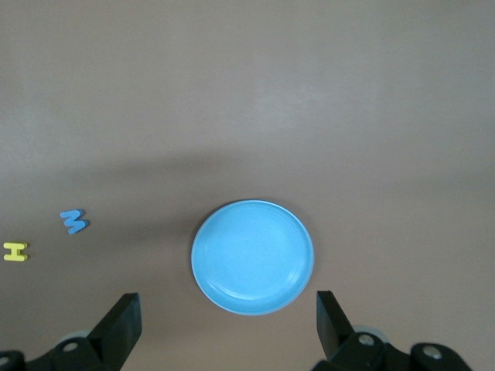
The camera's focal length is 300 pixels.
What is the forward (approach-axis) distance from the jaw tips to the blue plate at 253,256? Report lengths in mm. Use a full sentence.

The along-axis distance from the fingertips to the blue plate at 253,256 works out to 334 millimetres.

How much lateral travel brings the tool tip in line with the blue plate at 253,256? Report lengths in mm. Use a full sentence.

Lining my fingers up with the blue plate at 253,256 takes a sideways move of 21 millimetres to the right.

